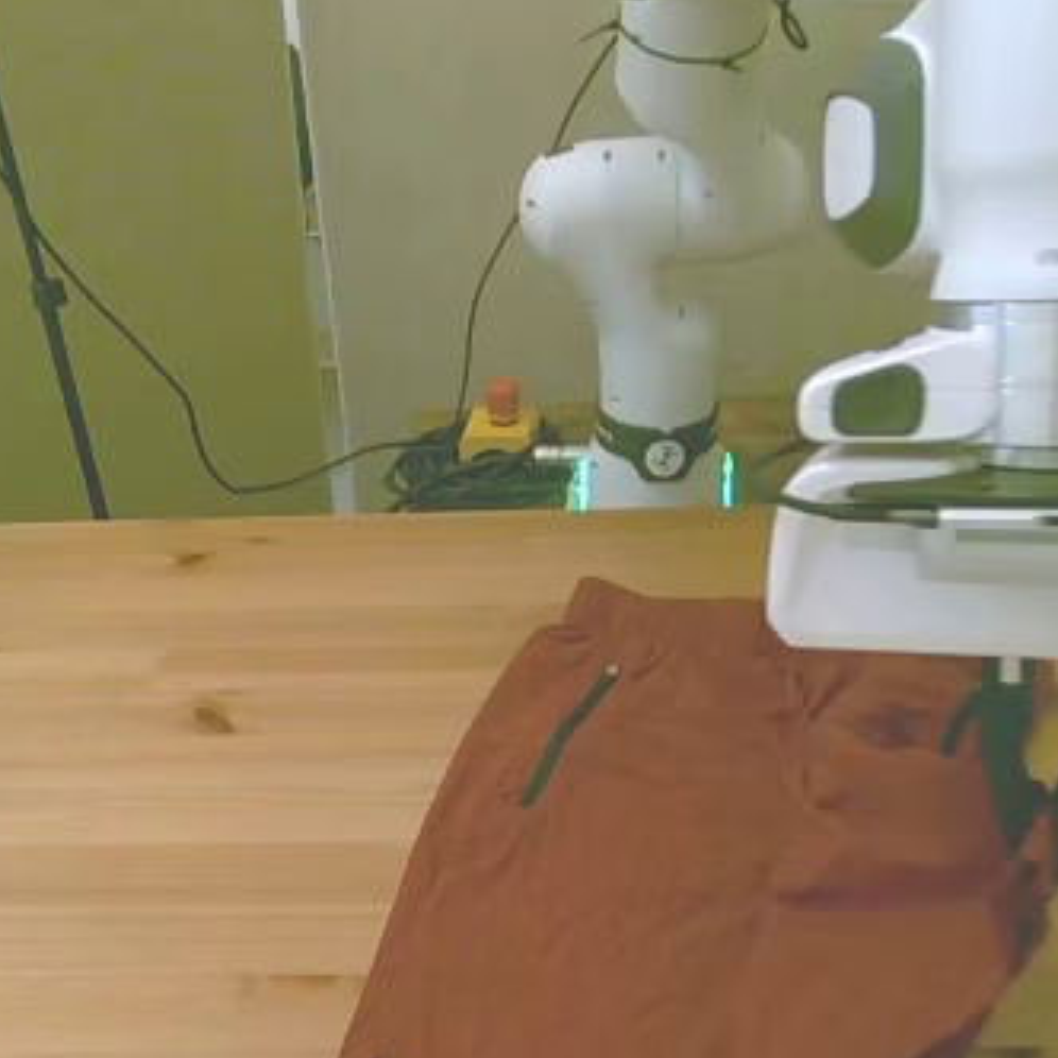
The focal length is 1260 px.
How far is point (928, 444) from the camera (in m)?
0.416
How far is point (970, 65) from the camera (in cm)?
38.6
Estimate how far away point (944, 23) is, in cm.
40.5
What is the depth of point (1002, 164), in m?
0.382
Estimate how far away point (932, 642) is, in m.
0.451
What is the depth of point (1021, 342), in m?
0.390
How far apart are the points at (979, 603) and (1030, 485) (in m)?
0.048
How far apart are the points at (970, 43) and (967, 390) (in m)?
0.105
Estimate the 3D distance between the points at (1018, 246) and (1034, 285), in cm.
1.3
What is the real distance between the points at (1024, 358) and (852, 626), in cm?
11.4
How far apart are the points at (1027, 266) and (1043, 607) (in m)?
0.117
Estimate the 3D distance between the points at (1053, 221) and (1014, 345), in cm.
3.8
